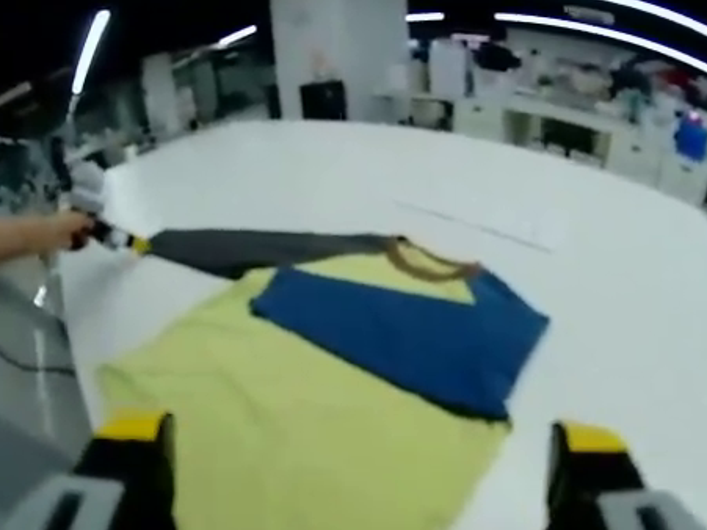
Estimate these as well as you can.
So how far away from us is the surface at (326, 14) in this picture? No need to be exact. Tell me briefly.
89 inches.

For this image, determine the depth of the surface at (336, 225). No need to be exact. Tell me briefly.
Approximately 21 inches.

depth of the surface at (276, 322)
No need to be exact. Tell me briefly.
It's about 14 inches away.

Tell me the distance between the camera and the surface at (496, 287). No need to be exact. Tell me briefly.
I'd say 15 inches.

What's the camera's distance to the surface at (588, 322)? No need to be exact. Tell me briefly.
About 12 inches from the camera.

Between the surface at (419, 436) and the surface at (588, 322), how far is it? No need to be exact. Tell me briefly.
That's roughly 10 inches.

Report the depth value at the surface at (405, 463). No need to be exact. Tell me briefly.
Somewhere near 8 inches.

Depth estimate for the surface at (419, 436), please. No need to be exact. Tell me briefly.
Depth: 9 inches.

